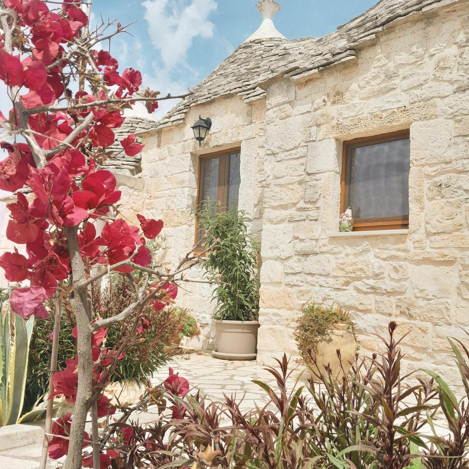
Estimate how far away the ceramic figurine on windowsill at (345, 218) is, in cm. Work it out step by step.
Endpoints: (348, 205), (348, 231)
Real size ≈ 31.8 cm
Size in the image = 231 − 205 = 26 px
Focal length ≈ 470 px
Distance from the camera = focal length × real size / size in the image = 470 × 31.8 / 26 = 574.8 cm
